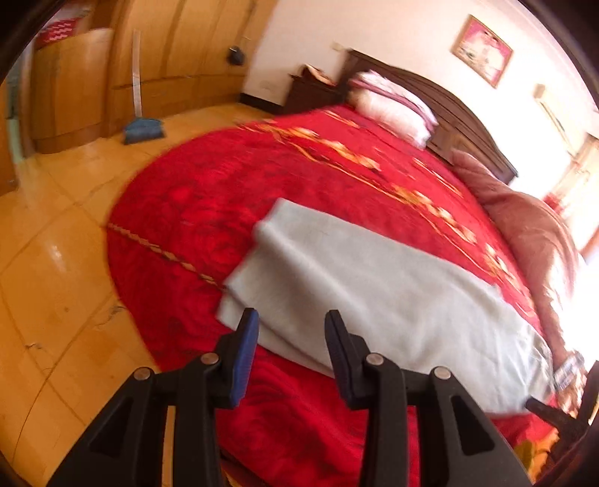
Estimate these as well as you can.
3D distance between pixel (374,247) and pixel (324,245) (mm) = 61
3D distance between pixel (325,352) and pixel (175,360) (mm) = 108
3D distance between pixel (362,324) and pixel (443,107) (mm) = 2318
